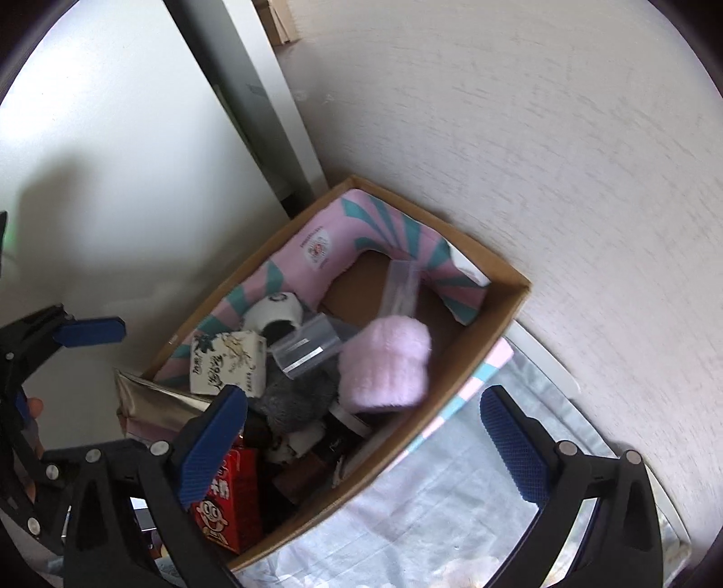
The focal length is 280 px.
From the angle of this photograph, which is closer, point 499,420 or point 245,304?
point 499,420

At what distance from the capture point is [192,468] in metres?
0.06

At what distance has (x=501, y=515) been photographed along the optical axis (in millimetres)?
181

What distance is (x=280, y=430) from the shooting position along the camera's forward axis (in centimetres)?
19.7

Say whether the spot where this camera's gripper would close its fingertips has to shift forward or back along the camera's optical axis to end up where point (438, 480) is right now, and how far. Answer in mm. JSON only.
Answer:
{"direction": "forward", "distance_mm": 83}

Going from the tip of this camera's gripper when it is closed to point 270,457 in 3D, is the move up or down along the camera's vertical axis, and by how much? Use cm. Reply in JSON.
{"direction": "down", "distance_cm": 9.4}

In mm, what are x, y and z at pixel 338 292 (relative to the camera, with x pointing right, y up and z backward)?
(-24, 11, -306)

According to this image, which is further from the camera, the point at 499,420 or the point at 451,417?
the point at 451,417

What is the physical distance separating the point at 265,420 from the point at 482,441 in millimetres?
194

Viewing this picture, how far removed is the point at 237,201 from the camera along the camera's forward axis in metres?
0.25

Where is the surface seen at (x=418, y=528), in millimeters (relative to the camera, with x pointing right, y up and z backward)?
(55, -214, -195)

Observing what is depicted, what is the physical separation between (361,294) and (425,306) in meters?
0.07

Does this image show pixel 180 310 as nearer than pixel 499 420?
No

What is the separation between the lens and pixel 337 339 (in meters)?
0.21

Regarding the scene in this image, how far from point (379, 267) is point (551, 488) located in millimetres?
281

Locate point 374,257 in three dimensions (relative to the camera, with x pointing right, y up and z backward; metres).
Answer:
(0.016, 0.053, -0.319)

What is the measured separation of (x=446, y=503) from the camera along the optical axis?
201mm

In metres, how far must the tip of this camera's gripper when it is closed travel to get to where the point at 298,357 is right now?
0.08

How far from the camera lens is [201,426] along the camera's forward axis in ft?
0.24

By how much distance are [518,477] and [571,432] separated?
0.22 metres

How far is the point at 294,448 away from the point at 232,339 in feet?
0.33

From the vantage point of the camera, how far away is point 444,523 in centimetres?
19.1

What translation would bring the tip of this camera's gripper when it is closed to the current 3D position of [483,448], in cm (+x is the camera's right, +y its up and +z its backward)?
(11.4, -9.9, -8.6)

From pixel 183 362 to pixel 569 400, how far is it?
0.38 metres

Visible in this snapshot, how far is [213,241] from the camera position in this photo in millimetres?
251
